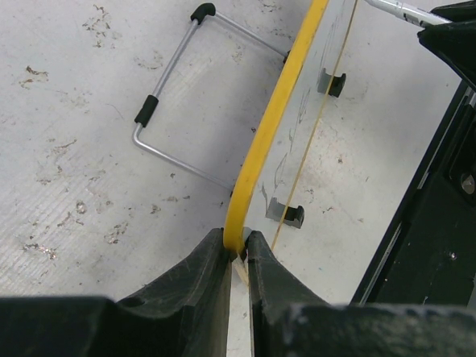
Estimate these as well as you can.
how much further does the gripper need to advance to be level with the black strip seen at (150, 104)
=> 164 mm.
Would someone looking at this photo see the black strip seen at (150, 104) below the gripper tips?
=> No.
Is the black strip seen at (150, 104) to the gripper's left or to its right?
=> Left.
